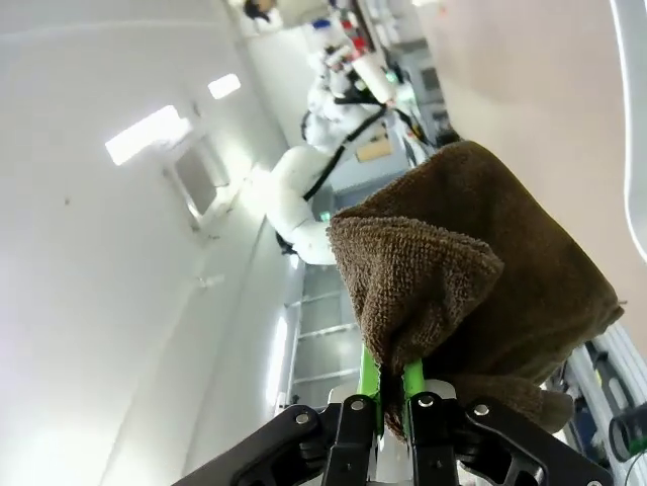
What distance separates point (488, 33) from the camera? [m] Number only.
Answer:
0.44
How far is it from point (488, 33) over to point (183, 43)? [m] Number only.
Answer:
3.81
Along the viewing direction, how far away is point (28, 366)? [m] Number only.
Answer:
1.20
